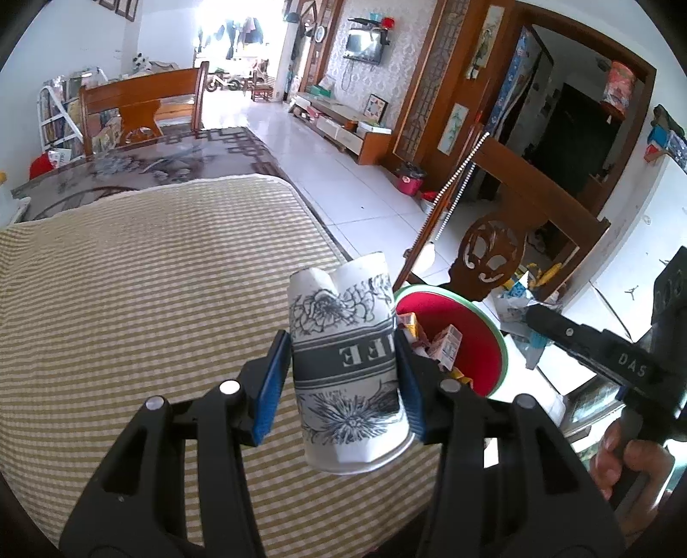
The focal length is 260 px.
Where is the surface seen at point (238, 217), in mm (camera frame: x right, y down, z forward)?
(-149, -74, 359)

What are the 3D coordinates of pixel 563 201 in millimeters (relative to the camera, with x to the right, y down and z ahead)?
(505, -152, 426)

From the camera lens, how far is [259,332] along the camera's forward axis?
24.6 centimetres

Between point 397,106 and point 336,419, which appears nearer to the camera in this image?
point 336,419

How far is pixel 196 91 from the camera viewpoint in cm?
53.7

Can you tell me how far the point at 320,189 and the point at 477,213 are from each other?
5.465ft

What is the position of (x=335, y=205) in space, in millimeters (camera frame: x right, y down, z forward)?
(-43, -461, 1901)

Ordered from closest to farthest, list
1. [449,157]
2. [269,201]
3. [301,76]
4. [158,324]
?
[158,324], [269,201], [449,157], [301,76]

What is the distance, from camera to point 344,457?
0.088m

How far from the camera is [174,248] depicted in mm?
289

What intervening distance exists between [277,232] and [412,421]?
1.039 feet

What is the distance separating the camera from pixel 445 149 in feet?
6.849

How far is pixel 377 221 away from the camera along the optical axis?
1.887m

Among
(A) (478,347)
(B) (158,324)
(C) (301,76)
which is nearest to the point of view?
(B) (158,324)

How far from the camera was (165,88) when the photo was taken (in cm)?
48.0

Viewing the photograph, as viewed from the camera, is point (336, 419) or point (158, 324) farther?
point (158, 324)

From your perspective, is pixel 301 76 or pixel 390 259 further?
pixel 301 76

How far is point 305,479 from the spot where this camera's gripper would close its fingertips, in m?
0.138

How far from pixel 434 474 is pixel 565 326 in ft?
0.547

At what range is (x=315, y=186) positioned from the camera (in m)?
2.056

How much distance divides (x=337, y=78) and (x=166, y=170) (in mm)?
3592

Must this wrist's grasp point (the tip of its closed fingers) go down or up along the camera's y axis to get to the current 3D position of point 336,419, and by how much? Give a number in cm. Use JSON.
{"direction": "down", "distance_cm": 2.6}

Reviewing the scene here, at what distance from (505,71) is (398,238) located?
5.860 feet

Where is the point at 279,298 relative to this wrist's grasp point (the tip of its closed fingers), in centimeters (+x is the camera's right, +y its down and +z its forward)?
(-6.7, -0.2, 14.9)

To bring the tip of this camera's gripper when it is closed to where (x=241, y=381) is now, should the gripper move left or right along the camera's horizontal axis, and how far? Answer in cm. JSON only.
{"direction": "left", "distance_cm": 3.5}

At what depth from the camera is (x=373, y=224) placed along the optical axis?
185.7 cm

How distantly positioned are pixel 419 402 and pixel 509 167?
0.638 meters
